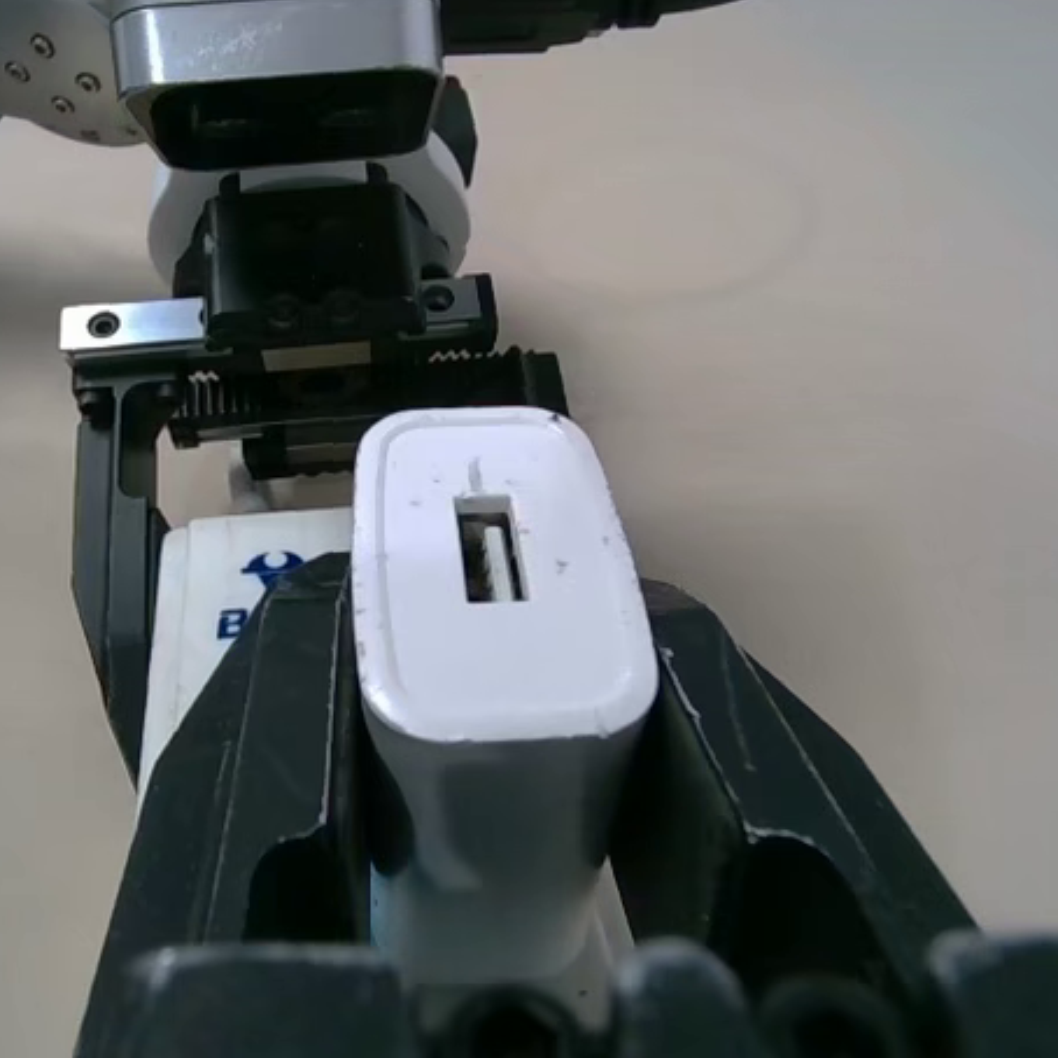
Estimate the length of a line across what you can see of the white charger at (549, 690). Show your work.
Actual size ≈ 2.2 cm
Opposite edges: (365, 703), (655, 683)
Apparent size = sqrt((655 - 365)^2 + (703 - 683)^2) = 291 px
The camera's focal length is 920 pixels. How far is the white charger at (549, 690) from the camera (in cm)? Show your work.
Distance = focal length * actual size / apparent size = 920 * 2.2 / 291 = 7.0 cm
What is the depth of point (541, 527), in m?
0.08
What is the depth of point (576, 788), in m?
0.07
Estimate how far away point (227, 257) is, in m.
0.15
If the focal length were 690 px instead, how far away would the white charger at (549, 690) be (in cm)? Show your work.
Distance = focal length * actual size / apparent size = 690 * 2.2 / 291 = 5.2 cm
